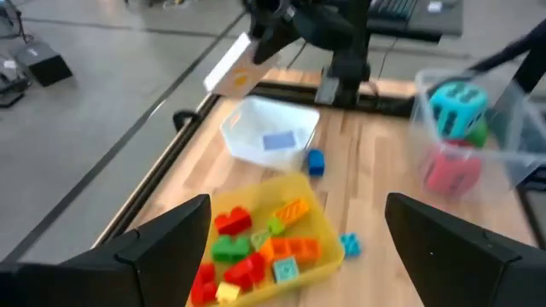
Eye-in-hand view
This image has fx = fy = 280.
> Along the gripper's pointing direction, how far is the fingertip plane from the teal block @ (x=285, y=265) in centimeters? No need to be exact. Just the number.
25
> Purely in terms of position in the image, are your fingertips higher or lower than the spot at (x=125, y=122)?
lower
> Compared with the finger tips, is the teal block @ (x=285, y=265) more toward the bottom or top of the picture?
bottom
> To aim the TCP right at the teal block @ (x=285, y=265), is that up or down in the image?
down
